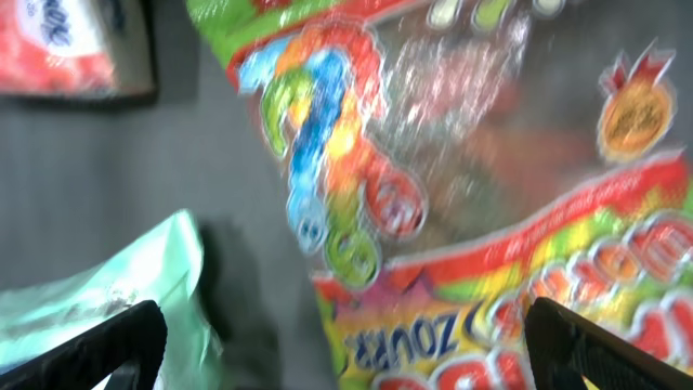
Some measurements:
how far forward must the claw go to be level with the soft pale blue packet
Answer:
I'd say 1.0 in.
left or right to line up w/ the soft pale blue packet?
Answer:
left
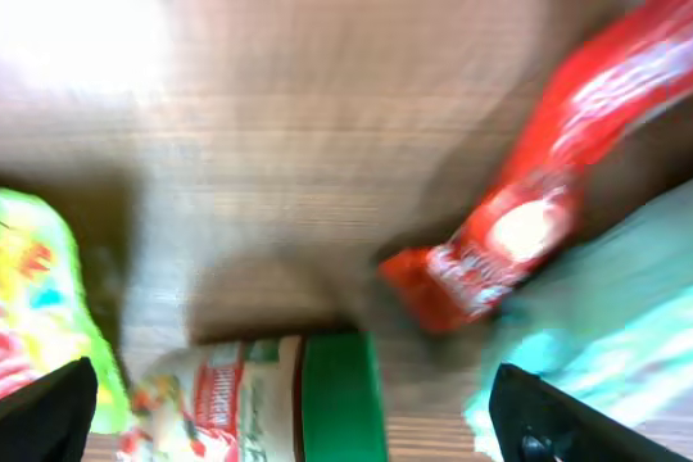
how far forward must the claw go to be level with the red snack packet
Answer:
I'd say 1.7 in.
left or right to line up w/ the red snack packet?
Answer:
right
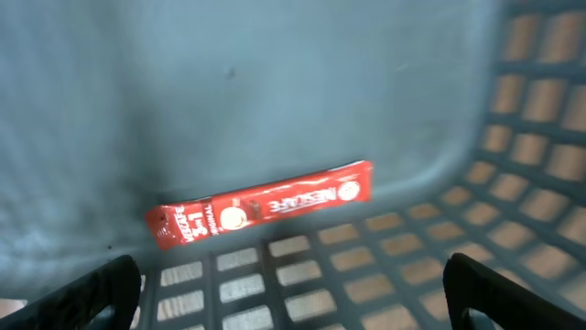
how far forward must the claw go to be level with the red pack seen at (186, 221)
Answer:
I'd say 3.5 in.
left or right to line up w/ the red pack?
Answer:
left
